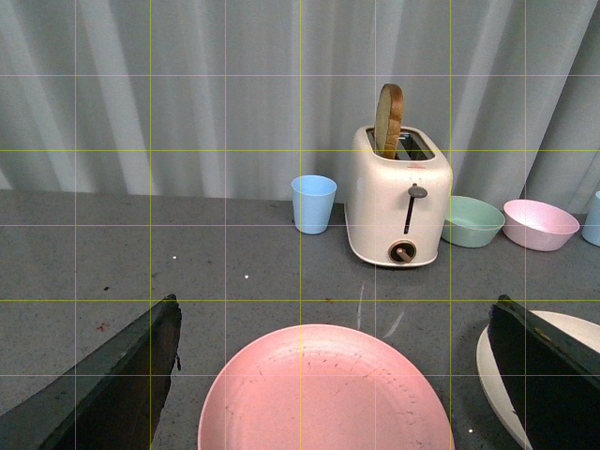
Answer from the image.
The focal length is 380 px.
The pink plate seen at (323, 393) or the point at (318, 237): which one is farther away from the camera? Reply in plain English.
Looks like the point at (318, 237).
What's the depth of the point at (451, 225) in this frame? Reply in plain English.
The camera is 63.0cm from the point at (451, 225).
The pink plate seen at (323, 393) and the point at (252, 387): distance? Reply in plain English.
Straight line: 7.5cm.
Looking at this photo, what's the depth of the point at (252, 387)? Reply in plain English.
That's 39.5cm.
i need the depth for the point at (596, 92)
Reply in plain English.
Looks like 61.2cm.
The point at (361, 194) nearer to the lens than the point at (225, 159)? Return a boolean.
true
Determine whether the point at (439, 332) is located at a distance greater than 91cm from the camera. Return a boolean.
false
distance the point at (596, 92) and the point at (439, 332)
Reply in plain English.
roughly 49.6cm
